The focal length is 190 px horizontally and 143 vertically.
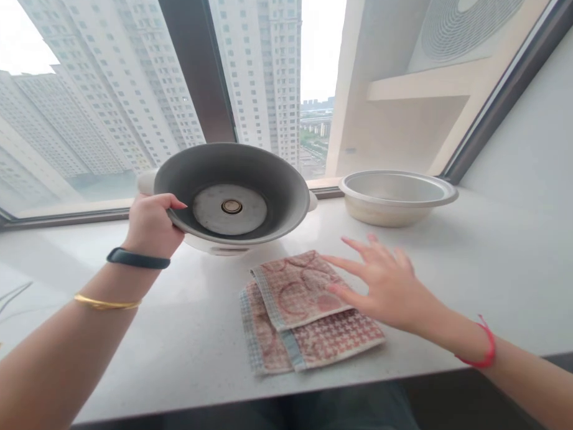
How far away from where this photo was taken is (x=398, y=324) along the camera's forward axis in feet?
0.722

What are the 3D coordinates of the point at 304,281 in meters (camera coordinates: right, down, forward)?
(0.029, 0.150, 0.335)

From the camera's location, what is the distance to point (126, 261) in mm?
191

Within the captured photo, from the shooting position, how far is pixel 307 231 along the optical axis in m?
0.734

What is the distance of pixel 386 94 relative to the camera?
1.033m

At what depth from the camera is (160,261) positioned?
21.7 cm

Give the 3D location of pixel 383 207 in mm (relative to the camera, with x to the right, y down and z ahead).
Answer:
(203, -20, 433)

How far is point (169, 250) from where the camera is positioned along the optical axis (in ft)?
0.733

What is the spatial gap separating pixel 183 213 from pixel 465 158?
0.807 meters

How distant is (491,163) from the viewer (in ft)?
1.880

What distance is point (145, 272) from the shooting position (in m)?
0.209

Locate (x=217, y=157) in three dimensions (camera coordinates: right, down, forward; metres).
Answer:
(-0.114, -0.127, 0.307)

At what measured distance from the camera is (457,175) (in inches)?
26.34

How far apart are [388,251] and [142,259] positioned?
0.329 metres
